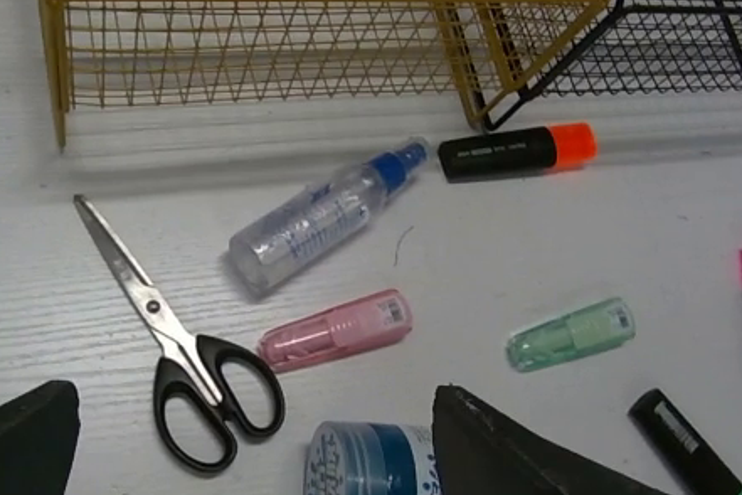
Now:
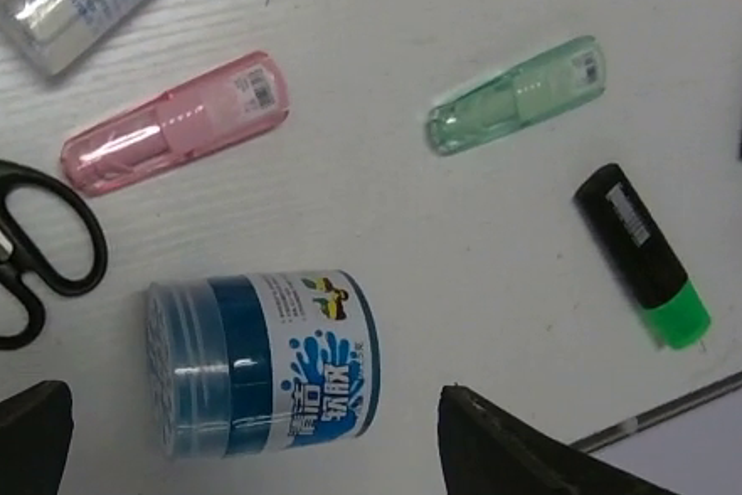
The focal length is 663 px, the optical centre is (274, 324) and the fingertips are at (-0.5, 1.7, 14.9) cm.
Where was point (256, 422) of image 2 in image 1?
out of view
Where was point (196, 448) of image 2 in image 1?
out of view
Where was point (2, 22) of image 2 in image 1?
[239, 258]
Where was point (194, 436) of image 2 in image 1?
out of view
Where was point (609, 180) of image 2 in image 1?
[655, 400]
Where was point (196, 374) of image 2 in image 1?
[362, 481]
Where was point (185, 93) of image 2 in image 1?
[345, 309]
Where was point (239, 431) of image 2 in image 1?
out of view
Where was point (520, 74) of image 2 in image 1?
[571, 319]
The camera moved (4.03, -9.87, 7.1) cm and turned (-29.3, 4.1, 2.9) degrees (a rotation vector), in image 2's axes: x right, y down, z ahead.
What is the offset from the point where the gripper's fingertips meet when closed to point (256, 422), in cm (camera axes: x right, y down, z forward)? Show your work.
In image 1: out of view, so can't triangulate
Depth: about 21.3 cm
Right of the camera = (x - centre x) * depth / focal length = (256 - 274) * 21.3 / 663 = -0.6 cm
Down from the camera = (y - centre y) * depth / focal length = (422 - 324) * 21.3 / 663 = 3.1 cm
From the fingertips = (right, down, depth) - fingertips = (-0.6, 3.1, 21.3) - (-0.5, 1.7, 14.9) = (-0.1, 1.4, 6.4) cm
If I closed now, would that point be between the fingertips? no
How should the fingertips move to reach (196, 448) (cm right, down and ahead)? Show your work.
In image 1: out of view, so can't triangulate
Depth: about 21.5 cm
Right of the camera = (x - centre x) * depth / focal length = (196 - 274) * 21.5 / 663 = -2.5 cm
Down from the camera = (y - centre y) * depth / focal length = (448 - 324) * 21.5 / 663 = 4.0 cm
From the fingertips = (right, down, depth) - fingertips = (-2.5, 4.0, 21.5) - (-0.5, 1.7, 14.9) = (-2.0, 2.3, 6.6) cm
If I closed now, would that point be between the fingertips? no
